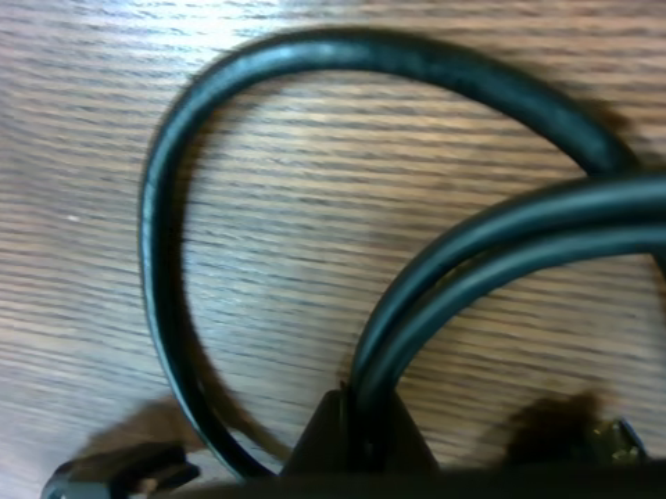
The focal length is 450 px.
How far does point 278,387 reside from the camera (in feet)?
0.337

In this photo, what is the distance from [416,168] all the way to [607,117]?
0.091 ft

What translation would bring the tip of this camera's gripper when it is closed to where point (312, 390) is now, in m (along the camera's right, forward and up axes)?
(-0.011, 0.005, 0.004)

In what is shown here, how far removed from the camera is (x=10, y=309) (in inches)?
4.66

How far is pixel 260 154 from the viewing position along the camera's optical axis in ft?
0.258

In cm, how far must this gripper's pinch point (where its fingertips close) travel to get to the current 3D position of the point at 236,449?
3.7

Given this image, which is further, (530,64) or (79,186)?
(79,186)

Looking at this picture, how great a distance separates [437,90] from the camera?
0.065 meters

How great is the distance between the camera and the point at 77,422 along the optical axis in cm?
13.3

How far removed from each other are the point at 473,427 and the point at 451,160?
0.056m

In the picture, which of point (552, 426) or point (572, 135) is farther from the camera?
point (552, 426)

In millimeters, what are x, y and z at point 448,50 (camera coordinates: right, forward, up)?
(16, 61, 27)

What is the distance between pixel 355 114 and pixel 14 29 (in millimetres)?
63

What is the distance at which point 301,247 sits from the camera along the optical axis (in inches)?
3.32

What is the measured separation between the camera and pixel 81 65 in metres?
0.082

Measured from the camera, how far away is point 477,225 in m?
0.068

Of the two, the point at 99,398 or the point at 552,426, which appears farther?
the point at 99,398

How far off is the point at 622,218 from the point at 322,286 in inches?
2.03

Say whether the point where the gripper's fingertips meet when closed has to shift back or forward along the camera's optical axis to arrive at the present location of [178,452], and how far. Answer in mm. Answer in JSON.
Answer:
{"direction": "forward", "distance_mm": 25}

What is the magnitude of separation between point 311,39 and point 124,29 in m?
0.033

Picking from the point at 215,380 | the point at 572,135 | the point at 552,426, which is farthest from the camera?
the point at 215,380

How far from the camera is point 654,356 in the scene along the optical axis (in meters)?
0.073

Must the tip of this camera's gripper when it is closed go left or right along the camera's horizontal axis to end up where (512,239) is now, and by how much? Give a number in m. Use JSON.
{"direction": "right", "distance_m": 0.021}

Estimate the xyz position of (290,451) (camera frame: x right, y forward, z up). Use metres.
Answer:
(-0.010, 0.111, -0.050)

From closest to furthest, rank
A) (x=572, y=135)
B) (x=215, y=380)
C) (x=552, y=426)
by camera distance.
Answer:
(x=572, y=135) → (x=552, y=426) → (x=215, y=380)

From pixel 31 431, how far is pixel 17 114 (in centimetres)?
10.2

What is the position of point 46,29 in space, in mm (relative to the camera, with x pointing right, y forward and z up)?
(-49, 81, 38)
